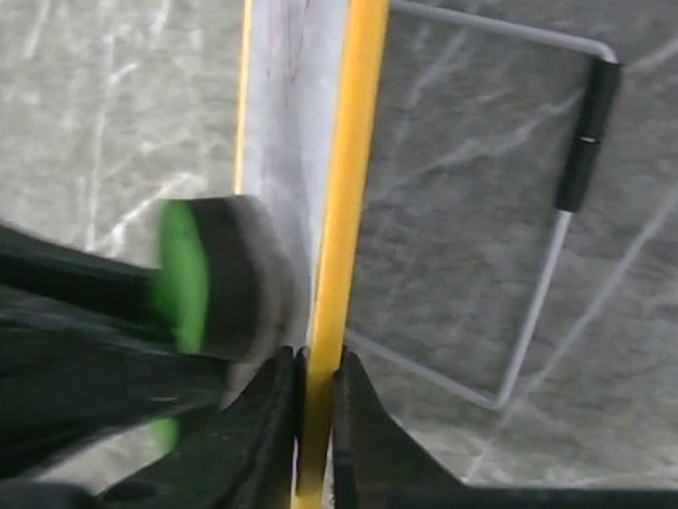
Which is further into the scene, the point at (601, 213) or the point at (312, 473)? Answer in a sentence. -> The point at (601, 213) lies farther out.
Which is further into the scene, the point at (487, 292) or the point at (240, 297)? Answer in a sentence. -> The point at (487, 292) lies farther out.
Which is further into the scene, the point at (569, 287) or the point at (350, 161)? Answer in a sentence. -> The point at (569, 287) lies farther out.
Tell me the distance between the point at (487, 292) and the point at (312, 473). Measure in centimeters. Answer in a sentence. -> I get 16.7 centimetres.
